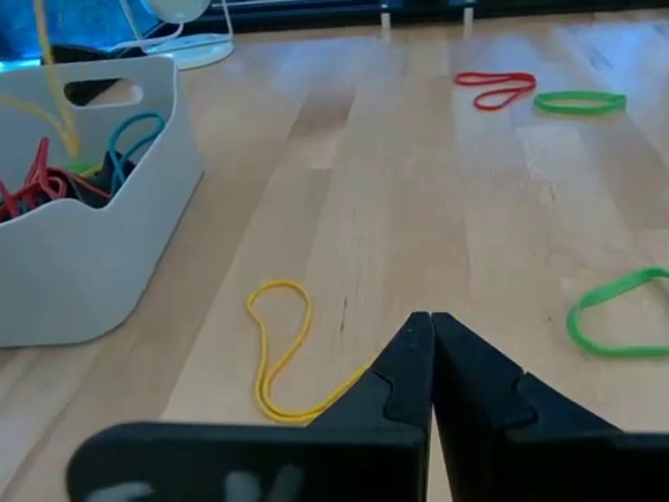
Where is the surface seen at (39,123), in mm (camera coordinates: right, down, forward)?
(-217, -94, 353)

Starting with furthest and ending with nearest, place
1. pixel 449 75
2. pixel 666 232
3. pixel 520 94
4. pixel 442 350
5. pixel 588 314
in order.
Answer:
pixel 449 75, pixel 520 94, pixel 666 232, pixel 588 314, pixel 442 350

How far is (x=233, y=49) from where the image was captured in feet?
1.919

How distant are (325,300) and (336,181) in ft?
0.378

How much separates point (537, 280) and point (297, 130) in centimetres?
24.8

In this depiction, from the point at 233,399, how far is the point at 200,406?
15 millimetres

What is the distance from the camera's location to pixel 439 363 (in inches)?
3.32

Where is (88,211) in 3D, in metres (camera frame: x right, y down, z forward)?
(-0.111, -0.018, 0.214)

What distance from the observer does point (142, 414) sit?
0.202 m

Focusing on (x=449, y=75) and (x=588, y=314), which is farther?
(x=449, y=75)

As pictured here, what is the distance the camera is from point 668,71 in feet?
1.308

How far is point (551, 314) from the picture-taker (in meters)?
0.211

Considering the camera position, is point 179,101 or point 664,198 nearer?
point 664,198

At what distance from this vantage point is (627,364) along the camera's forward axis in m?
0.185

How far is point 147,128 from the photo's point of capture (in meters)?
0.353

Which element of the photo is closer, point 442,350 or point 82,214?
point 442,350

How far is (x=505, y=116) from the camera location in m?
0.372

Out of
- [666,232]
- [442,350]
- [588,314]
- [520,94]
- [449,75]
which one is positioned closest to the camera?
[442,350]

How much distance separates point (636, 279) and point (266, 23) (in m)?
0.577

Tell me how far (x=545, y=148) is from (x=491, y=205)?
0.086 m

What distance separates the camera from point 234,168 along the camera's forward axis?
14.14 inches

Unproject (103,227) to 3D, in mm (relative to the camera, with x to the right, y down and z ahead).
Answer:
(-109, -11, 224)

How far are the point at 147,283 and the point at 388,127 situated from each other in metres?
0.227
